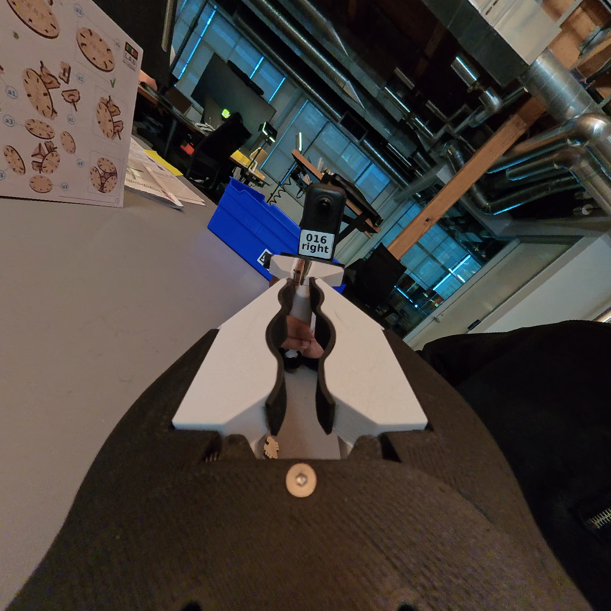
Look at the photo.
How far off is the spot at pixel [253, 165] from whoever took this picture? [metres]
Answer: 4.07 meters
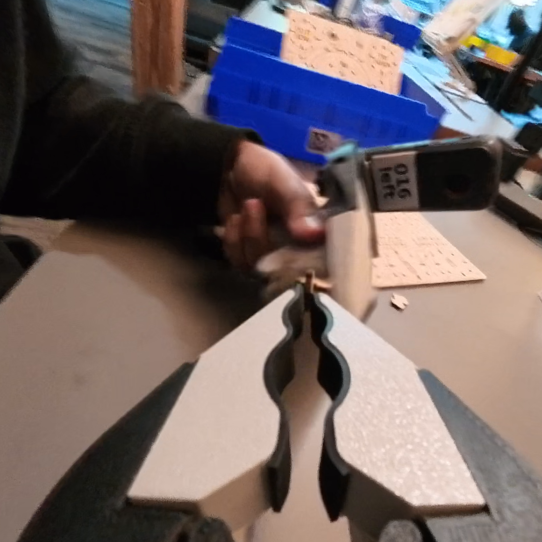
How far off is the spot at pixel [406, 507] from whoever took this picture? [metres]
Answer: 0.06 meters
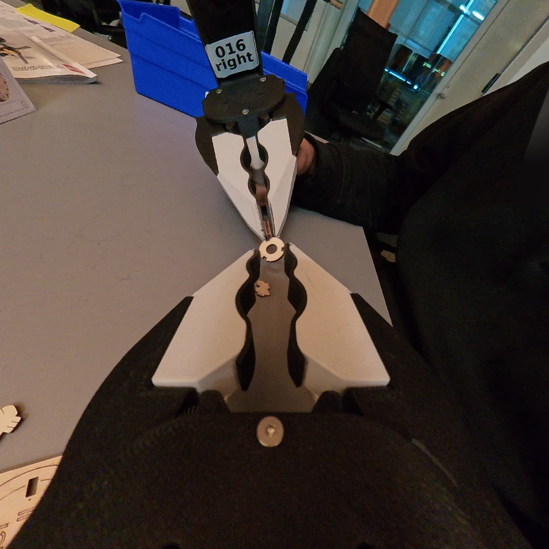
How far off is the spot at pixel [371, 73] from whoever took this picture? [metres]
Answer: 1.95 meters
